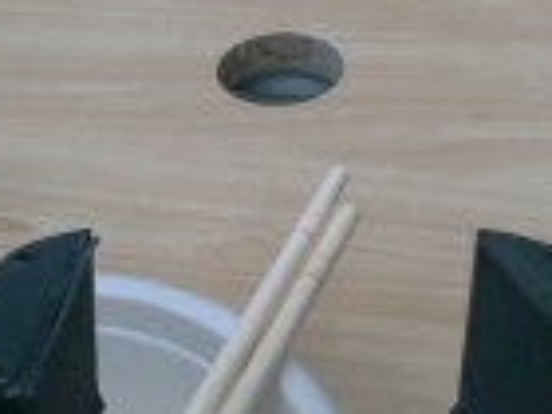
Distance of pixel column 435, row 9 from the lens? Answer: 14.6 inches
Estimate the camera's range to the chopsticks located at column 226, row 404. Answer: 6.7 inches
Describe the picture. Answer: A pair of wooden chopsticks rests on a white bowl on a light wood-grain table with a round hole in it, with dark gripper fingers at both sides.
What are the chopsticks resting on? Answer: the white bowl
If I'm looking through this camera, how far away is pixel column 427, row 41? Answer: 13.9 inches
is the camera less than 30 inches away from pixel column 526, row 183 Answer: Yes
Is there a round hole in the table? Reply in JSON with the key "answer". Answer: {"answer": "yes"}
